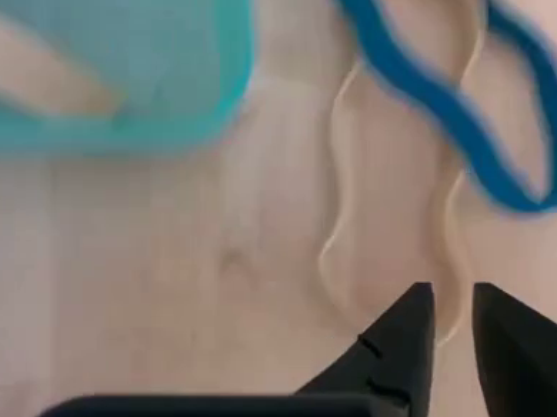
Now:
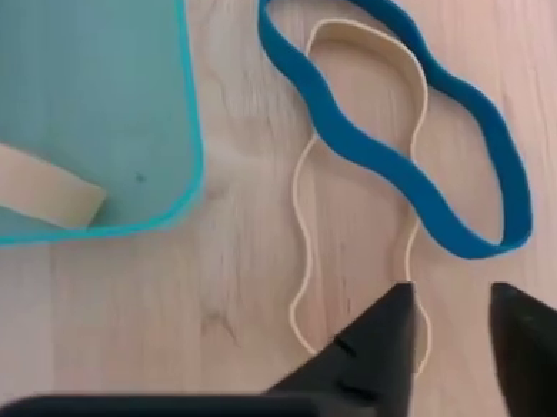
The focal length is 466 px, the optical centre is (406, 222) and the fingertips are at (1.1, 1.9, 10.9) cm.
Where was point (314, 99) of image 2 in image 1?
[365, 16]
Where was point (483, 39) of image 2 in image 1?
out of view
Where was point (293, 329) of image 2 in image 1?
[321, 277]
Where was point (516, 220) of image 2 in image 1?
out of view
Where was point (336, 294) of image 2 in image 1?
[370, 243]
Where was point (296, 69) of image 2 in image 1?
out of view
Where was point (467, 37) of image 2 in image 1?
out of view
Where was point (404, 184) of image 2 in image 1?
[456, 123]
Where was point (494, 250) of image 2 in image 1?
[542, 207]
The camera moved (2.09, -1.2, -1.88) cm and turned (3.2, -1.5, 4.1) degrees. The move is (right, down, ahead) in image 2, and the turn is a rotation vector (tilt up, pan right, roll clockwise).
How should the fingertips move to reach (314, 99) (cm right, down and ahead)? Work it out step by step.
Same point in image 1: (365, 16)
Lens distortion: small
With the camera's turn undone = (365, 16) rotated by (-3.2, 1.5, -4.1) degrees = (365, 50)
Disparity in x = 365 - 314 = 51 px
Pixels from centre = 365 - 406 = -41 px
Depth = (focal length * move right - pixels from centre * move ahead) / disparity = (466 * 2.09 - (-41) * (-1.88)) / 51 = (973.94 - 77.08) / 51 = 896.86 / 51 = 17.6 cm
Right of the camera = (x - centre x) * depth / focal length = (314 - 406) * 17.6 / 466 = -3.5 cm
Down from the camera = (y - centre y) * depth / focal length = (99 - 222) * 17.6 / 466 = -4.6 cm
Offset = (right, down, depth) - fingertips = (-3.5, -4.6, 17.6) - (1.1, 1.9, 10.9) = (-4.6, -6.5, 6.7) cm
Would closing now pinch that exact spot? no
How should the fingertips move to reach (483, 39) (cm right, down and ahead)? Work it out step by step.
Same point in image 1: out of view, so can't triangulate
Depth by eye ≈ 22.9 cm
Right of the camera = (x - centre x) * depth / focal length = (483 - 406) * 22.9 / 466 = 3.8 cm
Down from the camera = (y - centre y) * depth / focal length = (39 - 222) * 22.9 / 466 = -9.0 cm
Offset = (right, down, depth) - fingertips = (3.8, -9.0, 22.9) - (1.1, 1.9, 10.9) = (2.7, -10.9, 12.0) cm
Would closing now pinch that exact spot? no
